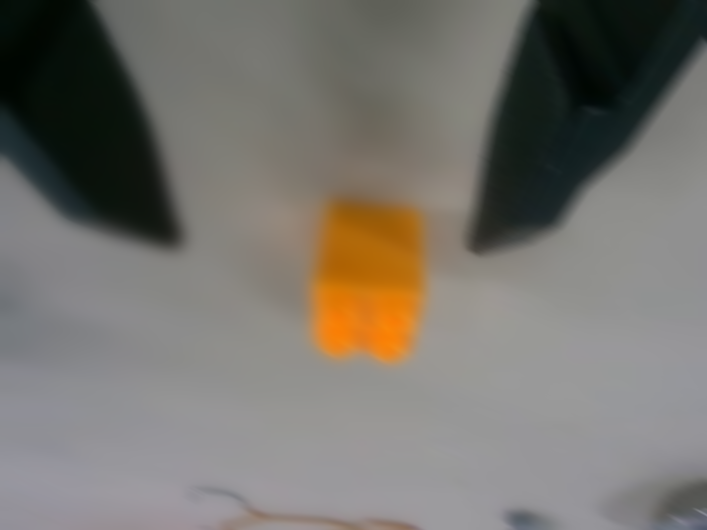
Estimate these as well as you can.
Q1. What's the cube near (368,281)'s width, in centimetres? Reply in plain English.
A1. Roughly 3.3cm.

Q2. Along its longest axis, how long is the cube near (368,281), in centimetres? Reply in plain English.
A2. I'd say 5.2cm.

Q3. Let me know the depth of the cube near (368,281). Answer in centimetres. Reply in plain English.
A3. Estimated at 13.3cm.

